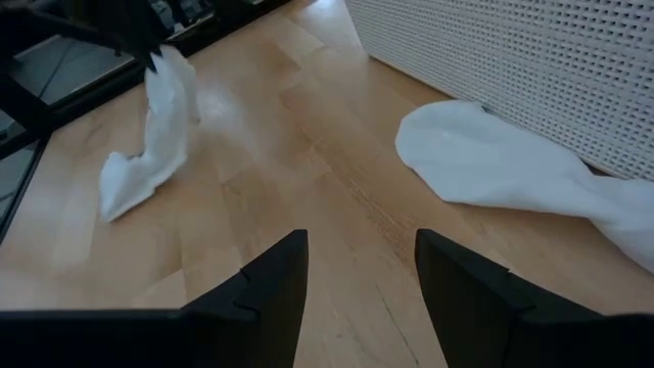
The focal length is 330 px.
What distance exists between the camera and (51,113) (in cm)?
53.0

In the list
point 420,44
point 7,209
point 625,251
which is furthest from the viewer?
point 7,209

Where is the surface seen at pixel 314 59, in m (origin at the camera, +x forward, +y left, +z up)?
(0.390, 0.020, 0.147)

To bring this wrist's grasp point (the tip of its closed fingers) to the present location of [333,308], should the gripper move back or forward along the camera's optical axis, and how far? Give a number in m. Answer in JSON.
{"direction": "forward", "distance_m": 0.070}

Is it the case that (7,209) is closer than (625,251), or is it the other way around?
(625,251)

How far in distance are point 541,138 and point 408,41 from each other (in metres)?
0.132

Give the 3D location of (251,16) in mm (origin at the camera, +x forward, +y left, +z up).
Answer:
(569, 137, 290)

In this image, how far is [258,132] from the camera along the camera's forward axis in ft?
1.062

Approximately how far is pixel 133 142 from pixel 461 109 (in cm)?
37.6

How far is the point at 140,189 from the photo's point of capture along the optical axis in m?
0.312

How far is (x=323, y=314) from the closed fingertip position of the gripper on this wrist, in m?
0.087

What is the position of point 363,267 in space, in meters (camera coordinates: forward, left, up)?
(0.189, -0.018, -0.047)

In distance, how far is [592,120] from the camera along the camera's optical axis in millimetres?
170

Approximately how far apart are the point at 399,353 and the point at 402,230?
0.068 meters

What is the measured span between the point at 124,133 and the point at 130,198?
0.542ft

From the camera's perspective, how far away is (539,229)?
0.170 m

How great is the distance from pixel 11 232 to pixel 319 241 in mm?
365

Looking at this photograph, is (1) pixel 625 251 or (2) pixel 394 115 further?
(2) pixel 394 115

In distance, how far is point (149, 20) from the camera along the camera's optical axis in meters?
0.275

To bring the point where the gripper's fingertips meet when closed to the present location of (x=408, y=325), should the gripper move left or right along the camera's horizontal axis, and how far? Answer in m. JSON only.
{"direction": "right", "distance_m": 0.027}

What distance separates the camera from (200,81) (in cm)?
46.4

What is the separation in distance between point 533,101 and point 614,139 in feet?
0.148

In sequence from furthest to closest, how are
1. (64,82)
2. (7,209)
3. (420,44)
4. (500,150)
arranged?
1. (64,82)
2. (7,209)
3. (420,44)
4. (500,150)

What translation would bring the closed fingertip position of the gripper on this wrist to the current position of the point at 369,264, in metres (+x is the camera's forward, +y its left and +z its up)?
(0.080, -0.011, -0.026)

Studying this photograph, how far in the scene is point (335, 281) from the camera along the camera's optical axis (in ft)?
0.620

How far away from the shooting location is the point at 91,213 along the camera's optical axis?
0.327 metres

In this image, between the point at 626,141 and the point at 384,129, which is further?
the point at 384,129
